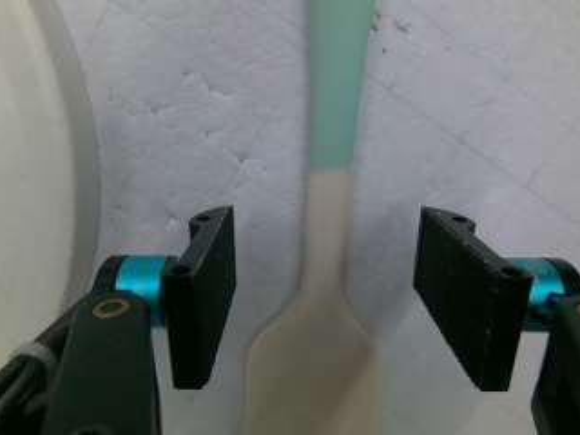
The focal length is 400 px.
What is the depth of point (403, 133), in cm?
10.5
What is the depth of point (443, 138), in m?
0.106
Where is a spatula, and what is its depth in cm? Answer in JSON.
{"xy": [312, 394], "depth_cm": 12.1}
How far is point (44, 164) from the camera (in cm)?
9.4
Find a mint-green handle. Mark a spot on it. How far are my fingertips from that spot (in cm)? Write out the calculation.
Where the fingertips would meet: at (321, 243), depth ≈ 11.4 cm
Mint-green handle: at (339, 29), depth ≈ 9.8 cm
Ahead = object depth - fingertip depth = 9.8 - 11.4 = -1.6 cm
Right of the fingertips ≈ 0.3 cm
Down from the fingertips ≈ -5.4 cm
Distance = √(ahead² + right² + down²) = √((-1.6)² + 0.3² + (-5.4)²) = 5.6 cm
